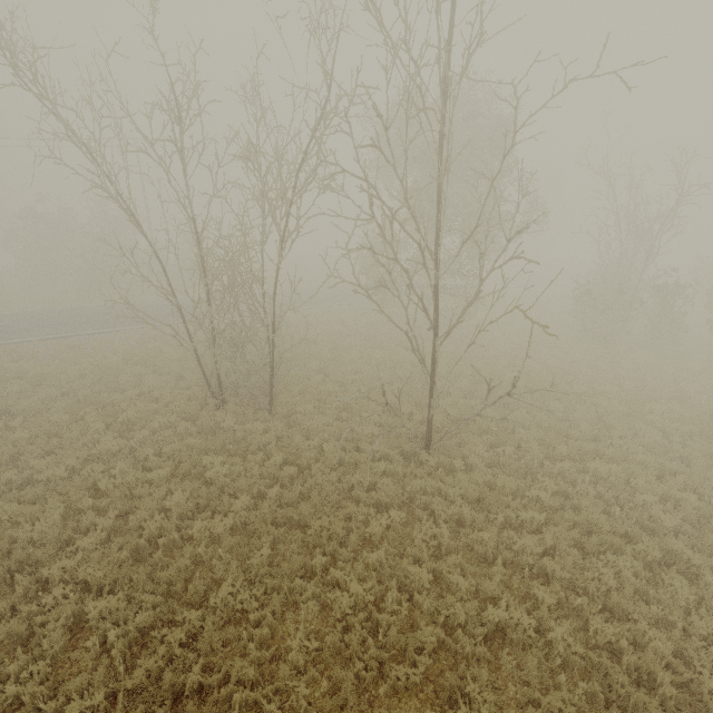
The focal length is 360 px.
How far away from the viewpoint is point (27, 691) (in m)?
5.28

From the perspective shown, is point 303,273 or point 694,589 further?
point 303,273

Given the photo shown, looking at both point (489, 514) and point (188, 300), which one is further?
point (188, 300)

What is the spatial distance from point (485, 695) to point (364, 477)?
193 inches

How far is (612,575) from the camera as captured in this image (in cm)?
692

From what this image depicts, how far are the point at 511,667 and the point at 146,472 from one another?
9.58 metres

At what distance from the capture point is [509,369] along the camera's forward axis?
1739 centimetres

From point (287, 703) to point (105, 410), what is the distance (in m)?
12.0

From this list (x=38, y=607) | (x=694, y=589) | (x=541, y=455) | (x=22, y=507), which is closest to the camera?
(x=38, y=607)

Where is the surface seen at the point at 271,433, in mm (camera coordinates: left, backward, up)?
(2779, -11625, -2525)

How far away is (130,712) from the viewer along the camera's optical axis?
5.16m

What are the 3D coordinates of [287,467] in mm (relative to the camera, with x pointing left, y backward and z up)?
(1929, -10039, -3122)

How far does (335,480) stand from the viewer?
9859 millimetres

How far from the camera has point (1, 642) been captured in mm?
6145

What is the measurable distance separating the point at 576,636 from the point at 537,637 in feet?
2.69

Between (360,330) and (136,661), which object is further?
(360,330)

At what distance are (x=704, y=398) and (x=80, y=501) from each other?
22.1 meters

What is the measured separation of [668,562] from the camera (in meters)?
8.01

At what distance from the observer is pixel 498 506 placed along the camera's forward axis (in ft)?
30.1

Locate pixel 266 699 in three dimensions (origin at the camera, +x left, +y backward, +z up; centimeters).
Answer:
(139, -552, -530)

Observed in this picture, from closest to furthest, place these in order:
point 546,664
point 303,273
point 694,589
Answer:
point 546,664, point 694,589, point 303,273

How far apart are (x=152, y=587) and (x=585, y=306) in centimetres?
2365

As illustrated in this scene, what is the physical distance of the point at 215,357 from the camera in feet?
38.3
